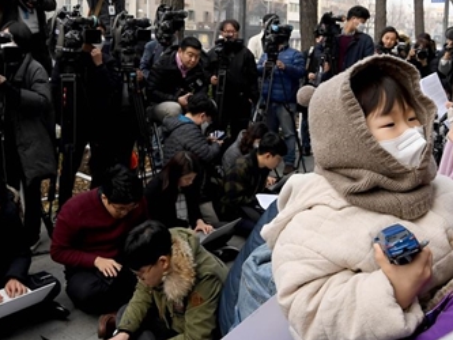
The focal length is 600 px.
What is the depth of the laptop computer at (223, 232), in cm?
392.4
